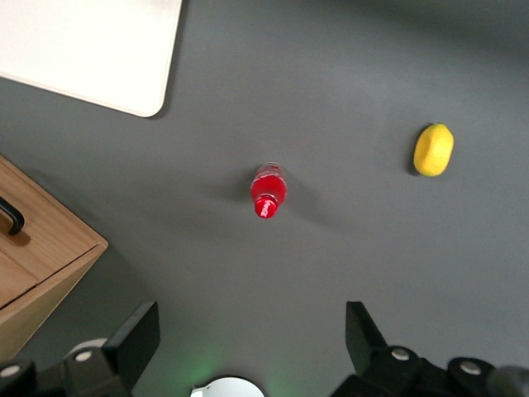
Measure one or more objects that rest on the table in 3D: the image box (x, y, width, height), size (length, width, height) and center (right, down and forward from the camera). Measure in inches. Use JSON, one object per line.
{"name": "red bottle", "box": [250, 162, 37, 56], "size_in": [1.9, 1.7, 7.5], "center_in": [0.3, -0.9, 18.8]}
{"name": "yellow mango", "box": [413, 123, 41, 54], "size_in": [3.2, 1.8, 1.9], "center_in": [10.8, -3.2, 20.5]}

